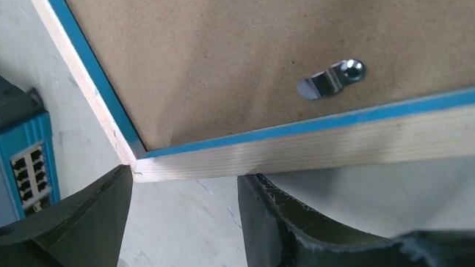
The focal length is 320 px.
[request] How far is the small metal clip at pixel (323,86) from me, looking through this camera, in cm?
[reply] 11.0 cm
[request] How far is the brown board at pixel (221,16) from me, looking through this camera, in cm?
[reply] 12.1 cm
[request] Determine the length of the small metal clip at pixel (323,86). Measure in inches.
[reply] 0.9 in
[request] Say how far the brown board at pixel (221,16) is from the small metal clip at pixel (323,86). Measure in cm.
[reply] 4.6 cm
